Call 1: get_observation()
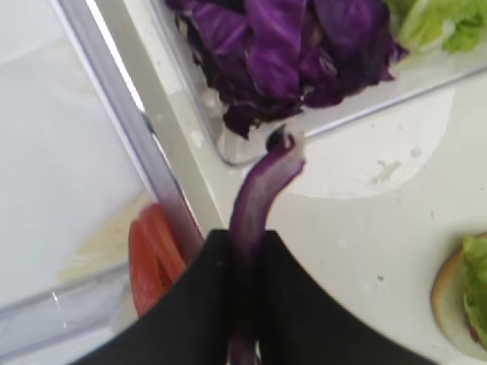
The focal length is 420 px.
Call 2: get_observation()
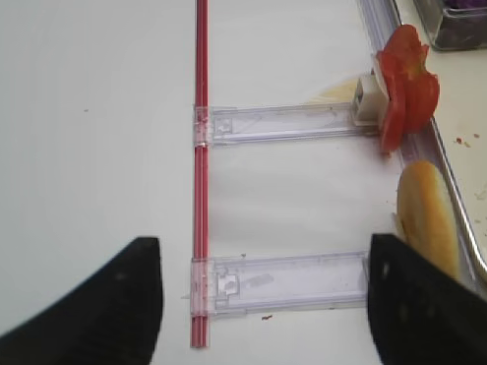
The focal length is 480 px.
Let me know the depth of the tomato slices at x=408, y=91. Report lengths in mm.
355 mm
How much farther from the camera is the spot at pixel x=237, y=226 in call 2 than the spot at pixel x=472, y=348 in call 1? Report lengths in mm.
95 mm
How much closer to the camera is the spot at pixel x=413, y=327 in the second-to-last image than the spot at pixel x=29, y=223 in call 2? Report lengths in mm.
96 mm
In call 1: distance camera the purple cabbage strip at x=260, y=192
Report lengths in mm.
108 mm
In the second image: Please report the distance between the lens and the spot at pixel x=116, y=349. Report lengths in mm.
90 mm
